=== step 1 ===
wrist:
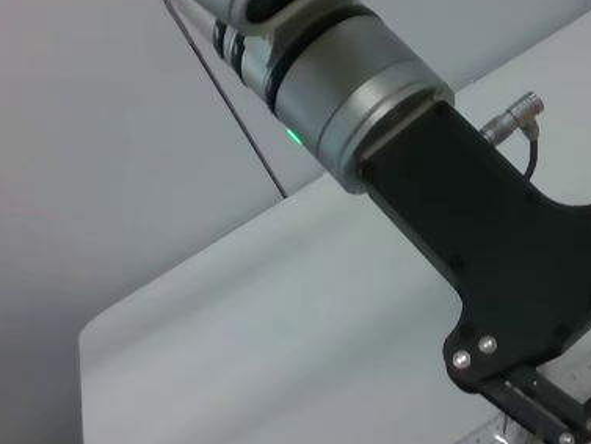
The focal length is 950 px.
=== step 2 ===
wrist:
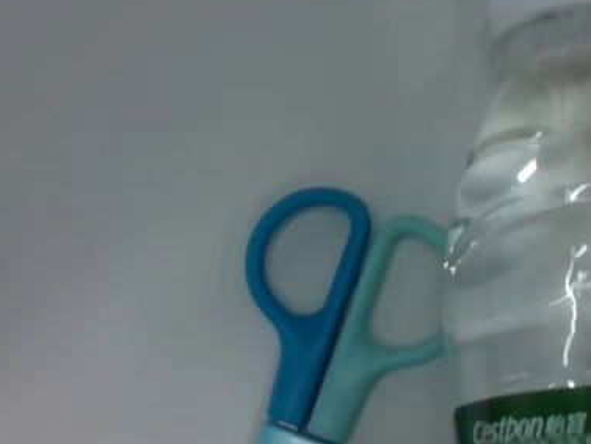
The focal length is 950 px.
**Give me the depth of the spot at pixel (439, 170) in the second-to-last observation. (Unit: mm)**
It's roughly 324 mm from the lens.

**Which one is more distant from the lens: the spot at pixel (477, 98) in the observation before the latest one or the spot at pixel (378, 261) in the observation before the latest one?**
The spot at pixel (477, 98) in the observation before the latest one is further away.

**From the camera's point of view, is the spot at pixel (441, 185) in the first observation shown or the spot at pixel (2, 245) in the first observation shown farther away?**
The spot at pixel (2, 245) in the first observation shown is further away.

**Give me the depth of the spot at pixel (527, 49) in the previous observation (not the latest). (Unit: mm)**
That's 932 mm.

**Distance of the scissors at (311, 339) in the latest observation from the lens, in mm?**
Depth: 221 mm.

